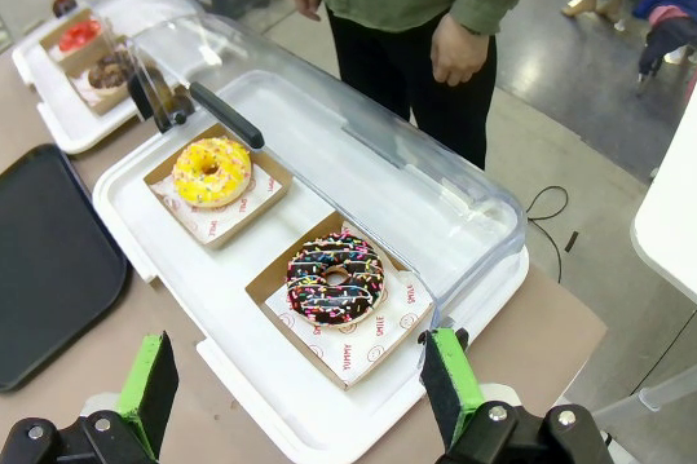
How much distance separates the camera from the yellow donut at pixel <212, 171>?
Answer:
about 0.533 m
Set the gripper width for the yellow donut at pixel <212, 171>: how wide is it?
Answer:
about 0.093 m
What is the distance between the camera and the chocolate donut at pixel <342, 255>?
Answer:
about 0.432 m
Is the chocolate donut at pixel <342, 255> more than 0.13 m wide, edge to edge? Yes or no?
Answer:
no
